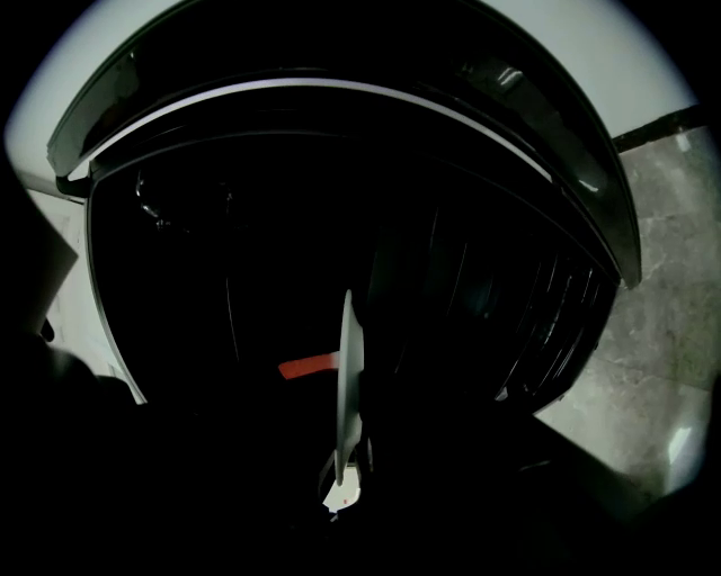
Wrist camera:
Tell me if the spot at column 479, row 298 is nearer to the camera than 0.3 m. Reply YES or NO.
NO
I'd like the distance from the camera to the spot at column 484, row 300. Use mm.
467 mm
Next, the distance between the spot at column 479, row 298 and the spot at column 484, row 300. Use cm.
2.9 cm
